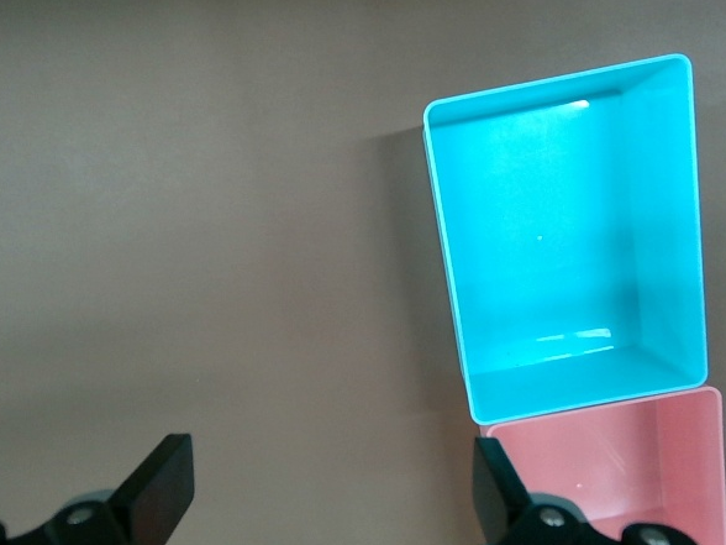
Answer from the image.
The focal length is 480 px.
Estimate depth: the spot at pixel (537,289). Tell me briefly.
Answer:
Roughly 21.9 in.
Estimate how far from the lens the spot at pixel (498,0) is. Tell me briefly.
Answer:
It's about 19.7 in away.
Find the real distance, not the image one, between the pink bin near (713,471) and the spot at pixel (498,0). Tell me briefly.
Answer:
Straight line: 21.9 in.
